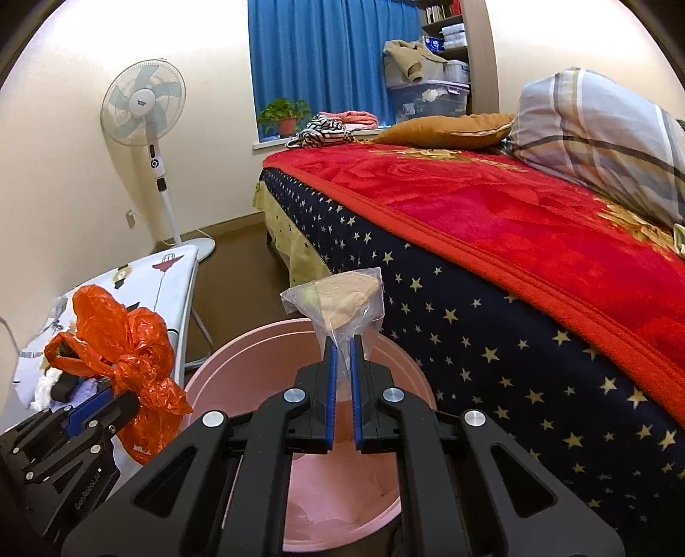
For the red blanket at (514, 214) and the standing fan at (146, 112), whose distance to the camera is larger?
standing fan
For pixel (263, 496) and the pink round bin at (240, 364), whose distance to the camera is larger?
pink round bin at (240, 364)
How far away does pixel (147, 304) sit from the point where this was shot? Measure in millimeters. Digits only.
347
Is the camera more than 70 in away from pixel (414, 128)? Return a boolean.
false
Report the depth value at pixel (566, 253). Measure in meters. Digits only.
0.133
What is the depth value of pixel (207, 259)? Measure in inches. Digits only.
49.2
